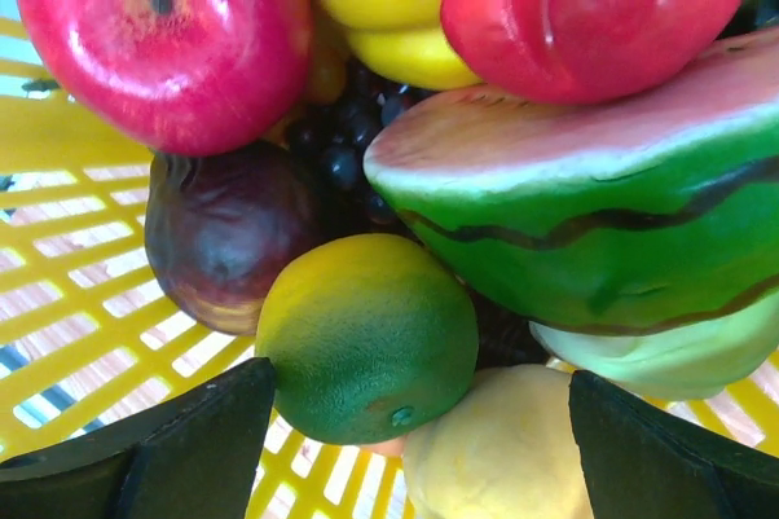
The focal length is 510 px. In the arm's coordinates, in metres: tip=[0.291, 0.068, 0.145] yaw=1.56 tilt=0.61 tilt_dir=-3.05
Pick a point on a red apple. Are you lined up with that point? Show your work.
Red apple: pixel (194, 77)
Spot straight below the gripper: (419, 378)
Gap right in the image ≈ -0.066 m
Gap up in the image ≈ 0.084 m
Image right, in the arm's axes = (cos(yaw), sin(yaw)) = (cos(1.56), sin(1.56)) = (0.011, 1.000)
Image up, in the arm's axes = (-sin(yaw), cos(yaw)) = (-1.000, 0.011)
Move = gap right * image right + gap up * image up = -0.066 * (0.011, 1.000) + 0.084 * (-1.000, 0.011) = (-0.085, -0.065) m
New position = tip + move = (0.291, 0.068) + (-0.085, -0.065) = (0.206, 0.003) m
Distance to move = sqrt((-0.085)^2 + (-0.065)^2) = 0.107 m
Lined up (within 0.02 m)? 0.107 >= 0.02, so no
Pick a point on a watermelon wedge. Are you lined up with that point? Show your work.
Watermelon wedge: pixel (651, 212)
Spot straight below the gripper: (419, 378)
Gap right in the image ≈ 0.047 m
Gap up in the image ≈ 0.052 m
Image right, in the arm's axes = (cos(yaw), sin(yaw)) = (cos(1.56), sin(1.56)) = (0.011, 1.000)
Image up, in the arm's axes = (-sin(yaw), cos(yaw)) = (-1.000, 0.011)
Move = gap right * image right + gap up * image up = 0.047 * (0.011, 1.000) + 0.052 * (-1.000, 0.011) = (-0.051, 0.048) m
New position = tip + move = (0.291, 0.068) + (-0.051, 0.048) = (0.240, 0.116) m
Distance to move = sqrt((-0.051)^2 + 0.048^2) = 0.070 m
Lined up (within 0.02 m)? 0.070 >= 0.02, so no
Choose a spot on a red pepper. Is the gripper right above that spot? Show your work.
Red pepper: pixel (548, 51)
Spot straight below the gripper: (419, 378)
Gap right in the image ≈ 0.028 m
Gap up in the image ≈ 0.083 m
Image right, in the arm's axes = (cos(yaw), sin(yaw)) = (cos(1.56), sin(1.56)) = (0.011, 1.000)
Image up, in the arm's axes = (-sin(yaw), cos(yaw)) = (-1.000, 0.011)
Move = gap right * image right + gap up * image up = 0.028 * (0.011, 1.000) + 0.083 * (-1.000, 0.011) = (-0.083, 0.029) m
New position = tip + move = (0.291, 0.068) + (-0.083, 0.029) = (0.208, 0.097) m
Distance to move = sqrt((-0.083)^2 + 0.029^2) = 0.088 m
Lined up (within 0.02 m)? 0.088 >= 0.02, so no
